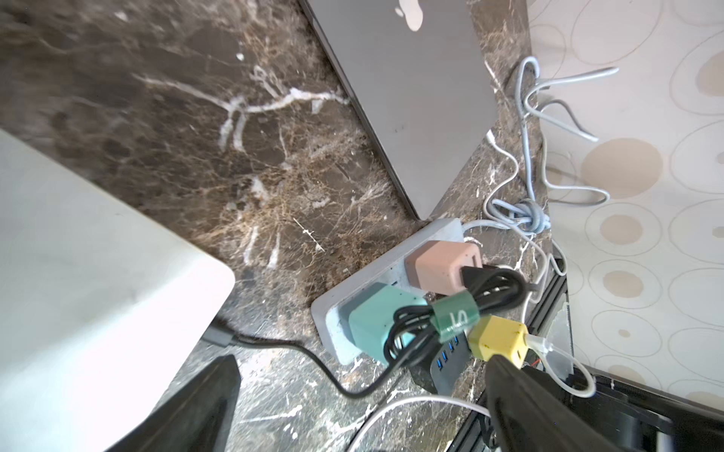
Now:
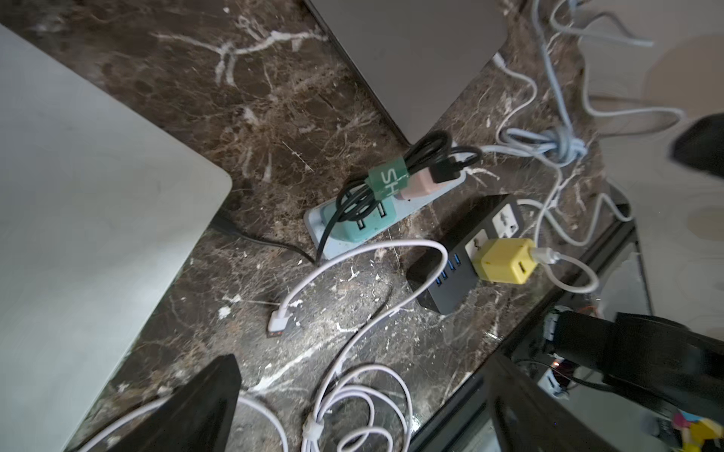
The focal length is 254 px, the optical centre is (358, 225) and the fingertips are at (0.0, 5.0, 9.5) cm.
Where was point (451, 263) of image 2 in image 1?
[451, 344]
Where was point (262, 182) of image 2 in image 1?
[266, 269]
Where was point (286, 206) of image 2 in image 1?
[292, 295]
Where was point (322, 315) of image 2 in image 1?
[321, 419]
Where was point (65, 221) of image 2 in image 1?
out of view
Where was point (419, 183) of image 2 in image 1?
[449, 283]
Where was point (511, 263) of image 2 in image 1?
[511, 351]
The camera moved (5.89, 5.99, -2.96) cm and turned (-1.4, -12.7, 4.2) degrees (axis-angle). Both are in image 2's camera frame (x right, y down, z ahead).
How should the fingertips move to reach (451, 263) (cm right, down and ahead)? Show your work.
Same point in image 1: (451, 344)
Lens distortion: small
Without the rotation = (451, 344) rotated by (1.4, 12.7, -4.2) degrees = (530, 340)
Parallax in x = 530 - 451 = 79 px
Pixels from centre = 530 - 358 = 172 px
Depth = (focal length * move right - pixels from centre * move ahead) / parallax = (254 * 5.89 - 172 * (-2.96)) / 79 = (1496.06 - (-509.12)) / 79 = 2005.18 / 79 = 25.4 cm
Right of the camera ≈ 9.4 cm
Down from the camera ≈ 3.6 cm
From the fingertips = (right, down, depth) - fingertips = (9.4, 3.6, 25.4) - (0.0, 5.0, 9.5) = (9.4, -1.4, 15.9) cm
Between the fingers? no
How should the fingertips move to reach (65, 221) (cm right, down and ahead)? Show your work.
Same point in image 1: out of view, so can't triangulate
Depth ≈ 15.1 cm
Right of the camera = (x - centre x) * depth / focal length = (65 - 358) * 15.1 / 254 = -17.4 cm
Down from the camera = (y - centre y) * depth / focal length = (221 - 225) * 15.1 / 254 = -0.2 cm
From the fingertips = (right, down, depth) - fingertips = (-17.4, -0.2, 15.1) - (0.0, 5.0, 9.5) = (-17.4, -5.2, 5.6) cm
Between the fingers? no
